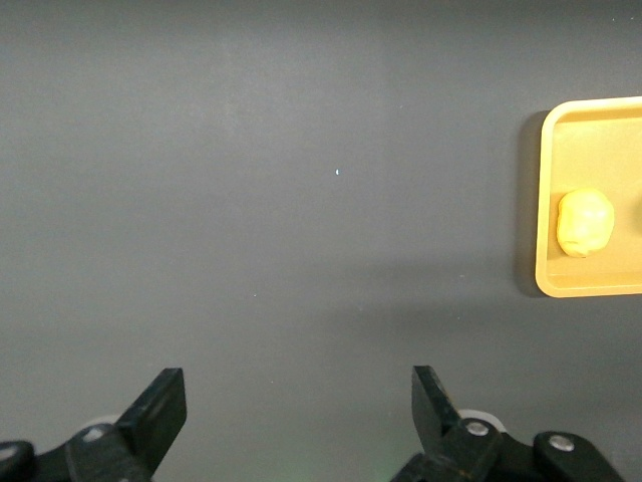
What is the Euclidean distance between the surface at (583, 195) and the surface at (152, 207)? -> 0.59 meters
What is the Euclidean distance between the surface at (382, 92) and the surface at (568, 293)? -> 0.38 meters
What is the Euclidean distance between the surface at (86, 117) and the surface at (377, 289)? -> 0.48 meters
